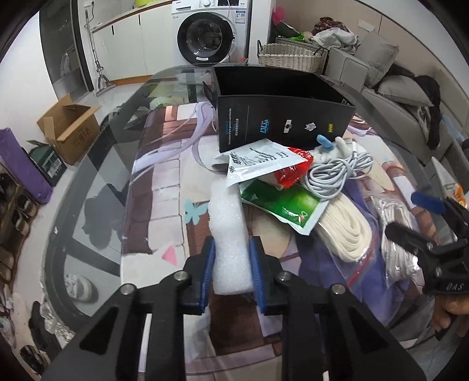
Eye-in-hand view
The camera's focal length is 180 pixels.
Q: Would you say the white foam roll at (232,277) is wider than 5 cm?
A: nope
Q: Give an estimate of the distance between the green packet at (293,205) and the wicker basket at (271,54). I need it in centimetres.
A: 109.7
